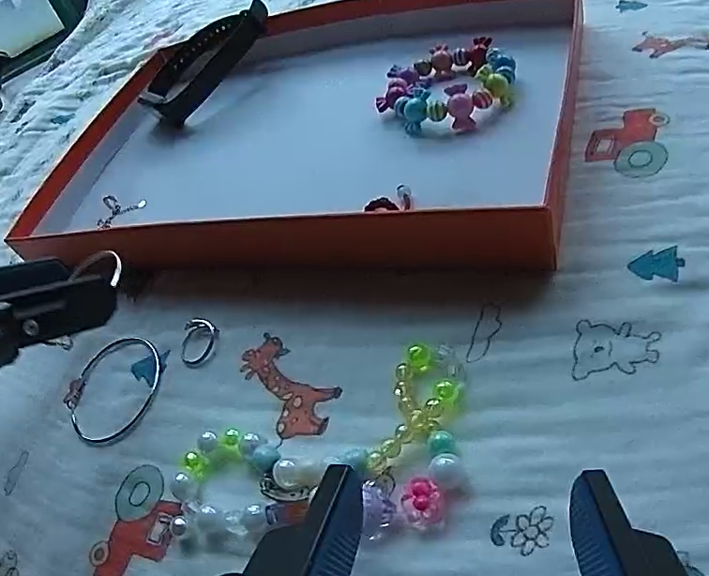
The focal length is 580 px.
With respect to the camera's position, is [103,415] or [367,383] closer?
[367,383]

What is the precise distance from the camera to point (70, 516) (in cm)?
19.1

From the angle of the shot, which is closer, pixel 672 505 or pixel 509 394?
pixel 672 505

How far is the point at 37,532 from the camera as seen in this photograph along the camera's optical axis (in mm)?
192

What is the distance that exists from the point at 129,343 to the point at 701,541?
0.224 metres

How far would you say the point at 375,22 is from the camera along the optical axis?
1.068 feet

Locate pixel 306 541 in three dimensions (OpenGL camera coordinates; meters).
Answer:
(-0.009, -0.041, -0.089)

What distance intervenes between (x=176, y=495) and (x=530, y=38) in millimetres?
269

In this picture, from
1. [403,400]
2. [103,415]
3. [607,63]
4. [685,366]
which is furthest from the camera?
[607,63]

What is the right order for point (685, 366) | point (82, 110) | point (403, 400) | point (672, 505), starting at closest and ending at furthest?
point (672, 505) < point (685, 366) < point (403, 400) < point (82, 110)

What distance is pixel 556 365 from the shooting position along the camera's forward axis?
16.0 centimetres

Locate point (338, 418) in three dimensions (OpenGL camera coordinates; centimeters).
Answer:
(-0.6, -4.0, -17.6)

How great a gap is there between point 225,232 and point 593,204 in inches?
5.38

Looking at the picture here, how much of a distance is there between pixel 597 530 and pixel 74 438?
20.7cm

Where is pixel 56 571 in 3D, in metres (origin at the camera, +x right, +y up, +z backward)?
(-0.117, -0.101, -0.177)

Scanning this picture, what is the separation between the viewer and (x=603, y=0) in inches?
11.34

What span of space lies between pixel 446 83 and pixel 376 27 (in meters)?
0.085

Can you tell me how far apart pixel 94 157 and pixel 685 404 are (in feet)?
1.192

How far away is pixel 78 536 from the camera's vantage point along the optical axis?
0.604 feet

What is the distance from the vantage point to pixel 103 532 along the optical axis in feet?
0.595

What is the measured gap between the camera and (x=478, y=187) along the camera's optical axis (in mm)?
218

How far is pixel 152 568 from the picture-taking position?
0.166 metres

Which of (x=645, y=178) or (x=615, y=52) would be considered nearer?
(x=645, y=178)
